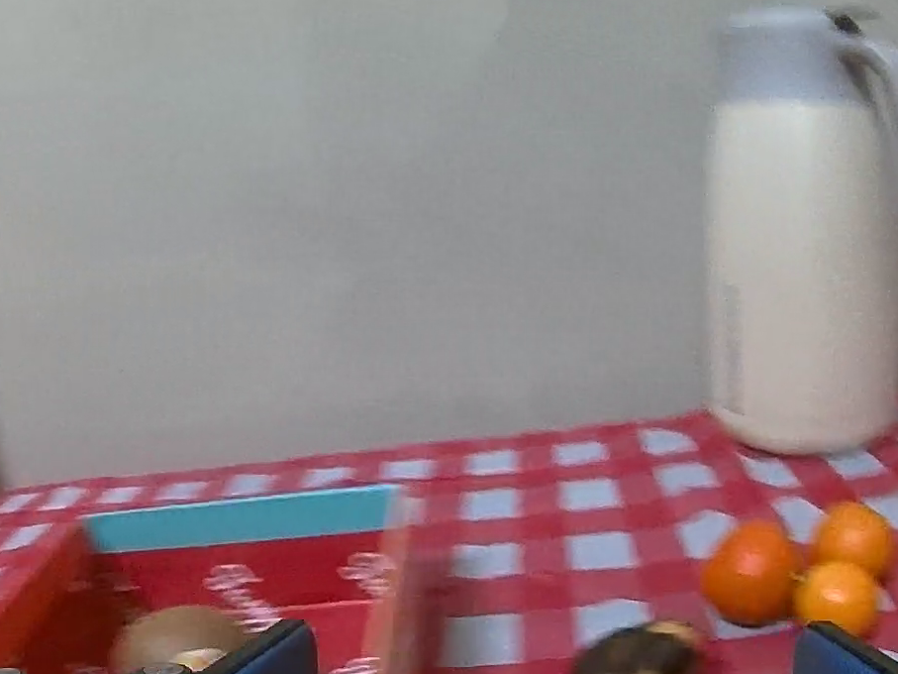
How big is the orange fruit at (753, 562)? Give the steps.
True size ≈ 4.3 cm
Endpoints: (737, 623), (764, 521)
Size in the image = sqrt((764 - 737)^2 + (623 - 521)^2) = 106 px
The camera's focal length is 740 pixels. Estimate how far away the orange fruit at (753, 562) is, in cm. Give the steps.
Depth = focal length * true size / size in the image = 740 * 4.3 / 106 = 30.0 cm
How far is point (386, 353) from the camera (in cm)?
54.0
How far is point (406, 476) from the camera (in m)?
0.466
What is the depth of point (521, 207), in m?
0.507
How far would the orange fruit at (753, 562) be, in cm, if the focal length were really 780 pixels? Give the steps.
Depth = focal length * true size / size in the image = 780 * 4.3 / 106 = 31.6 cm
